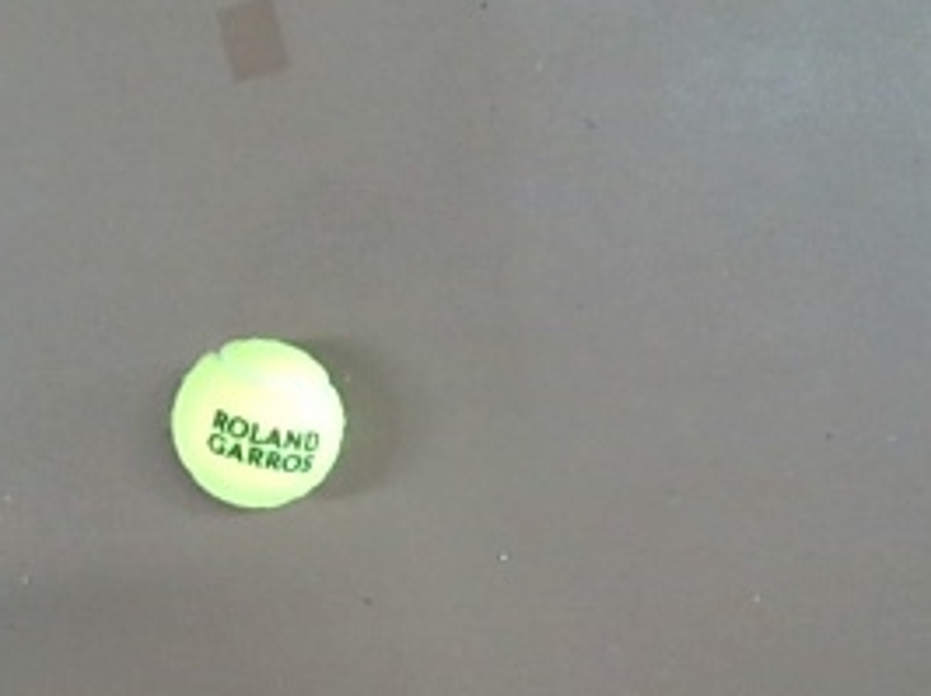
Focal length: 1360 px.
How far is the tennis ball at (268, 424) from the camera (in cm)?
53.4
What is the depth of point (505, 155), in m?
0.558
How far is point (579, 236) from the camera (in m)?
0.562
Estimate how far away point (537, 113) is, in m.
0.554
